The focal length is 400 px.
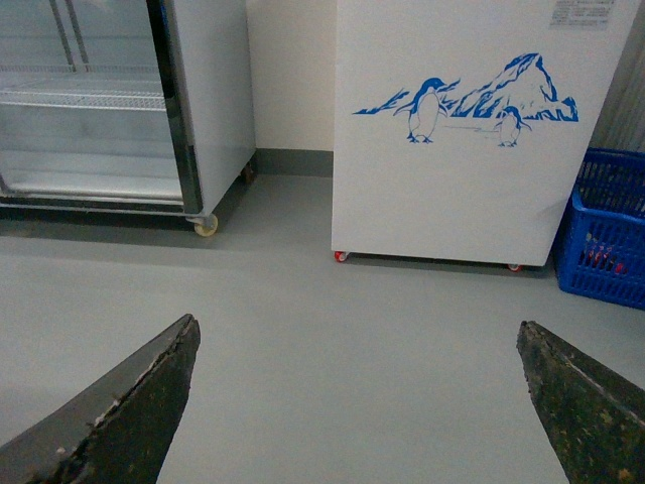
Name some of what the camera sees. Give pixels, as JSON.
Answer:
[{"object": "floor", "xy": [323, 342]}]

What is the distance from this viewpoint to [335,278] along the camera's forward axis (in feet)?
3.07

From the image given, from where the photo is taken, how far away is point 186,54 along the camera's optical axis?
0.77 meters

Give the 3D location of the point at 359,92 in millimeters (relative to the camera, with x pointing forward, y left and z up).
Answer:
(726, -67, 281)

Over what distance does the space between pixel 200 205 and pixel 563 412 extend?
2.951 ft

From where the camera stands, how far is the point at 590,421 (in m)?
0.08

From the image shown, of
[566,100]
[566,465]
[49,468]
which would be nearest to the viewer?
[49,468]

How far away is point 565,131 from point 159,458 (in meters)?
0.83

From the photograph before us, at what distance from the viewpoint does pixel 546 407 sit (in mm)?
88

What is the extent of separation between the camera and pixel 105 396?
0.07 metres

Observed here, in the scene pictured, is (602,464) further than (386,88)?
No

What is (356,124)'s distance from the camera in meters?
0.76

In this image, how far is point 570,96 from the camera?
687mm

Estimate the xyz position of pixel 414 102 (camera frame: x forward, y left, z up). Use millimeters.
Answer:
(724, -167, 263)

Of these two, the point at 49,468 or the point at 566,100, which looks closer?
the point at 49,468

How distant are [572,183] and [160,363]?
87.4cm

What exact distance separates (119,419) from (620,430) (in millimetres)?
86

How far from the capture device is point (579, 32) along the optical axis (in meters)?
0.64
